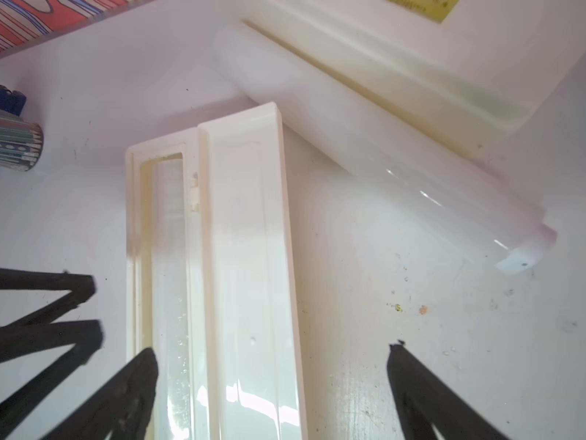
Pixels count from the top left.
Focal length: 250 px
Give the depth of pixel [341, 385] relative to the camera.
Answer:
About 0.241 m
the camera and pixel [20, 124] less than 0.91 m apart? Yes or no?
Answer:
Yes
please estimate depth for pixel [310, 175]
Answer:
About 0.269 m
